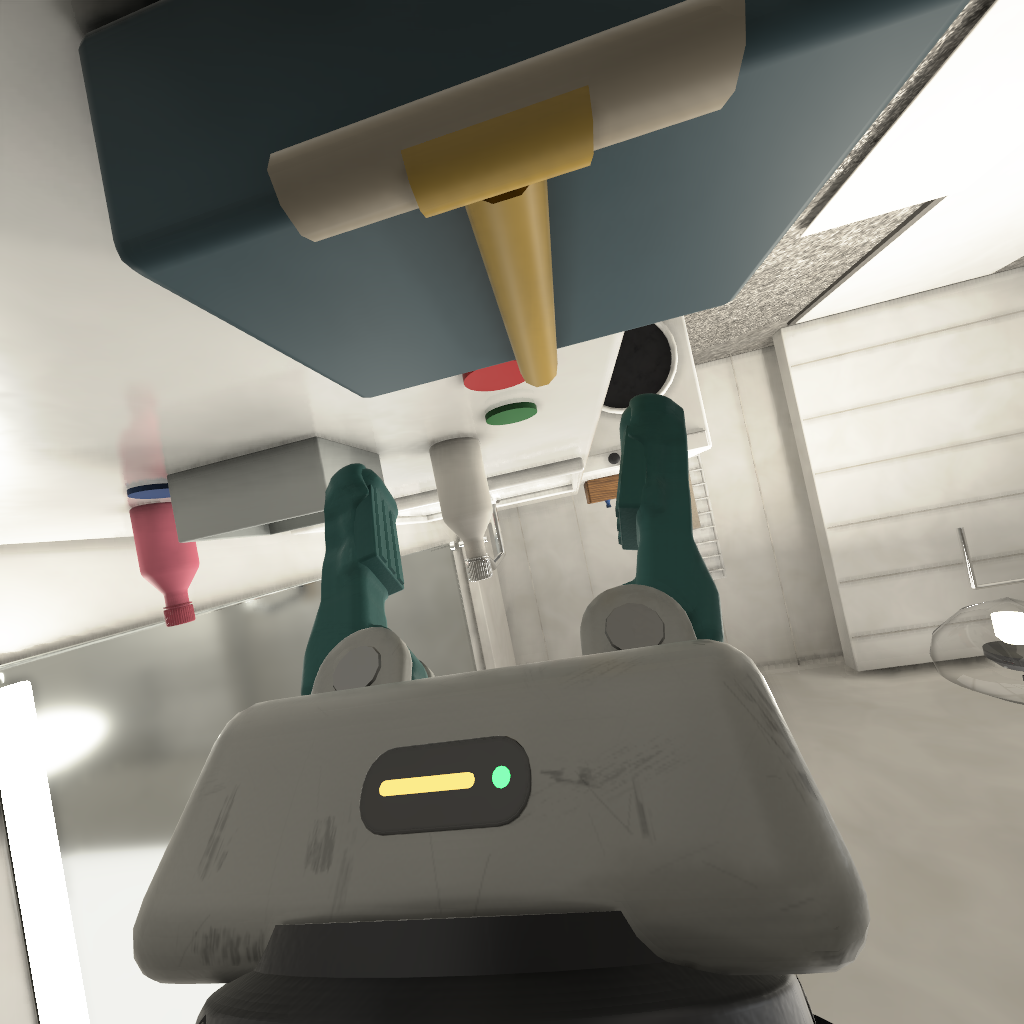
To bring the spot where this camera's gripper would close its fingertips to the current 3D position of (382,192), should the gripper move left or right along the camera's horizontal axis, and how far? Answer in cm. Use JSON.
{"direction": "left", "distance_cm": 1.7}

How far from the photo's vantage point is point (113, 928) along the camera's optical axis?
24.40 inches

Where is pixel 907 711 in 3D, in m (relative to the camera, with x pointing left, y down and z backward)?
(-2.390, 1.206, -2.365)

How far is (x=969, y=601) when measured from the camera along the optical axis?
269.5 centimetres

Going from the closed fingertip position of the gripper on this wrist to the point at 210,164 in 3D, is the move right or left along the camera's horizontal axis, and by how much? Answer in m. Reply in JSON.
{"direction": "left", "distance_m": 0.053}

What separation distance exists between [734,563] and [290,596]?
332.6cm

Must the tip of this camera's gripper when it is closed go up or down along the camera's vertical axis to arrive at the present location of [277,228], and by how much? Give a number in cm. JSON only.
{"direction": "up", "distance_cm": 3.9}

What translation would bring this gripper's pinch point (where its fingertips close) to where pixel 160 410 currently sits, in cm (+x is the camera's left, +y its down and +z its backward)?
(22.3, -4.9, -13.0)

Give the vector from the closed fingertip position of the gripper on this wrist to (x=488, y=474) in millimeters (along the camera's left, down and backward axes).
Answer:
(50, -69, -769)

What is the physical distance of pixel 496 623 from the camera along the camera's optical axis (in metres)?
3.07

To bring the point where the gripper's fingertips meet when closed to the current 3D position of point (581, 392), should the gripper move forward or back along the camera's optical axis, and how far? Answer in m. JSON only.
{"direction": "forward", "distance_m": 0.281}

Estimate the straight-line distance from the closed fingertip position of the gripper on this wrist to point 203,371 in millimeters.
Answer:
201

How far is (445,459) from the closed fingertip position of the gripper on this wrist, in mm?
369

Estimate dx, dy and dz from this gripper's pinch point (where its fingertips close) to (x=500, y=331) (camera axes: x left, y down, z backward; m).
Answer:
(0.000, -0.046, -0.014)

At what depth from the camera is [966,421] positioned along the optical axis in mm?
2690

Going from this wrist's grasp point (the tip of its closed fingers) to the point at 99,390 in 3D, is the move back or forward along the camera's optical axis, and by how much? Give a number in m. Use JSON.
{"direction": "forward", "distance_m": 0.092}

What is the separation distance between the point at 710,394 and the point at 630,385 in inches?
74.68

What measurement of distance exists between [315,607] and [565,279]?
4.340 feet

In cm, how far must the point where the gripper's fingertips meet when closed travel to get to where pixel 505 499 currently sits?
174.8

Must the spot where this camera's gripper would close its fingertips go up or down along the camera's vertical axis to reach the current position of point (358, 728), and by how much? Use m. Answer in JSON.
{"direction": "down", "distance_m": 0.044}
